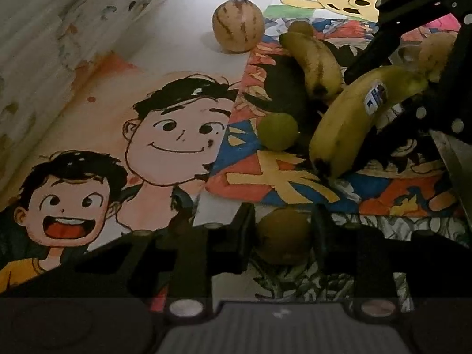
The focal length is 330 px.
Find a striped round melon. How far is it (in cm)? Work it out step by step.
Location: (238, 22)
Edge pixels: (212, 25), (264, 25)
Size in the image = 264 - 212 = 52 px
Physical size ≈ 4.8 cm
Depth = focal length × physical size / size in the image = 330 × 4.8 / 52 = 30.5 cm
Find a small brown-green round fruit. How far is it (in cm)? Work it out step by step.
Location: (277, 131)
Edge pixels: (257, 132), (299, 132)
Size in the image = 299 - 257 = 42 px
Physical size ≈ 2.6 cm
Depth = focal length × physical size / size in the image = 330 × 2.6 / 42 = 20.4 cm
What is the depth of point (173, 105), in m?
0.242
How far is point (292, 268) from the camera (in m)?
0.144
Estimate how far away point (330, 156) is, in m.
0.177
